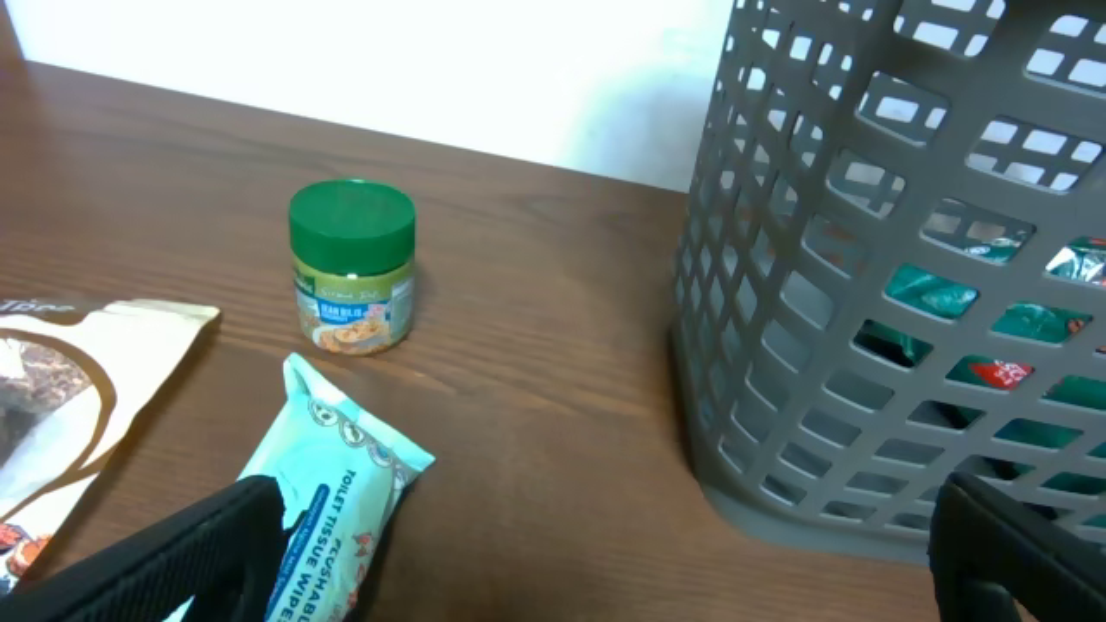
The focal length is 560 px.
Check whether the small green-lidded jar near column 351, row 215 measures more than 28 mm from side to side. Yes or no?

yes

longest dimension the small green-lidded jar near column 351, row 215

I make the small green-lidded jar near column 351, row 215 about 99 mm.

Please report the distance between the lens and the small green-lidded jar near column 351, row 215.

297 mm from the camera.

